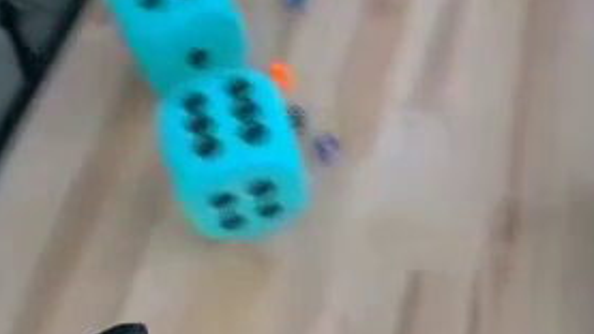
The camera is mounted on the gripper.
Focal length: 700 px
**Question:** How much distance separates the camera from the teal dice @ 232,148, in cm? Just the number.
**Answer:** 41.8

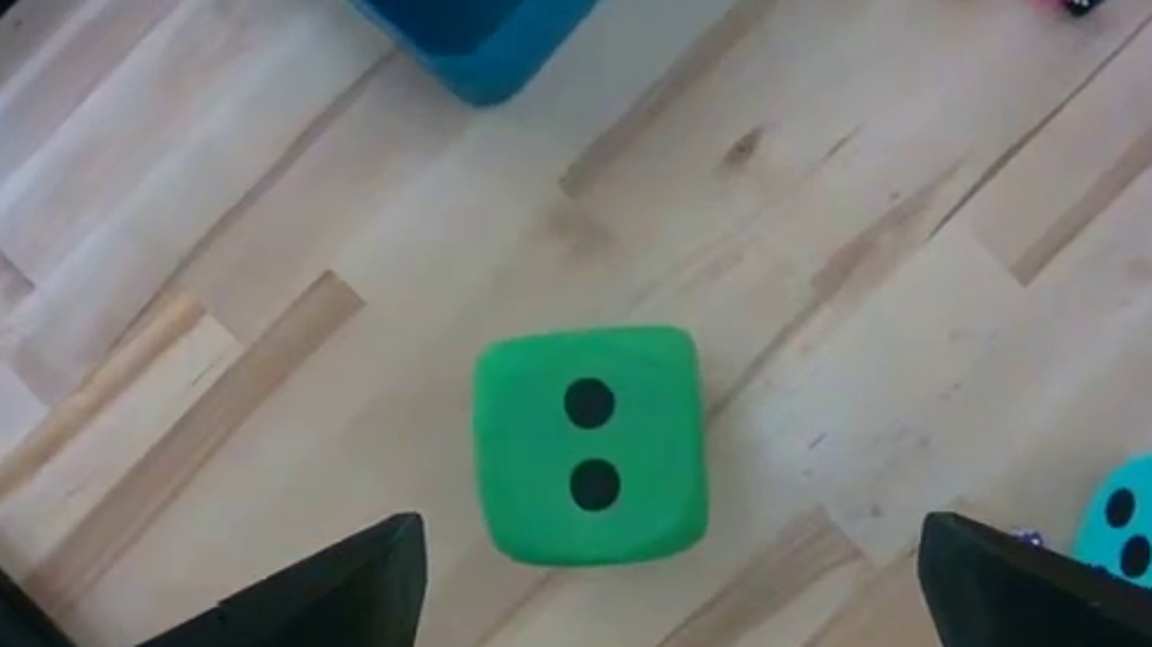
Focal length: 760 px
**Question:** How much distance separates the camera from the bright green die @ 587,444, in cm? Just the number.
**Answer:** 25.2

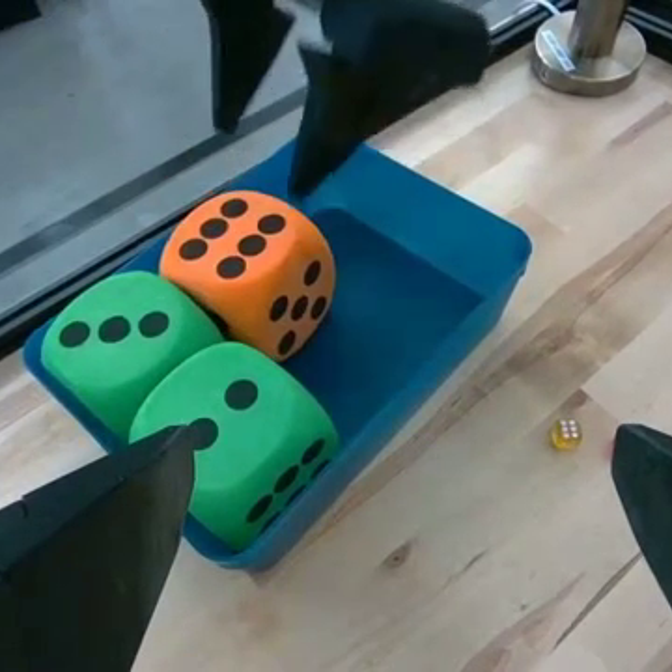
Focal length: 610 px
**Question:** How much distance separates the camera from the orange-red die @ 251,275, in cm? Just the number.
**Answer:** 33.5

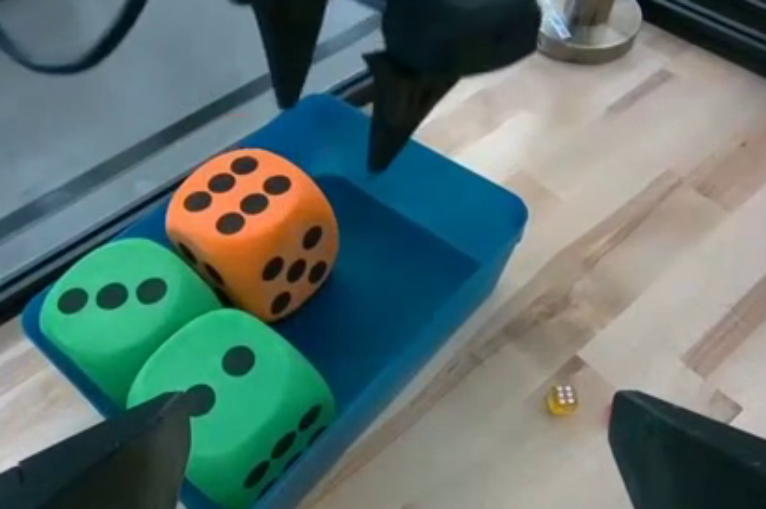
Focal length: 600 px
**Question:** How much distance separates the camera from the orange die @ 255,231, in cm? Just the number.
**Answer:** 33.7

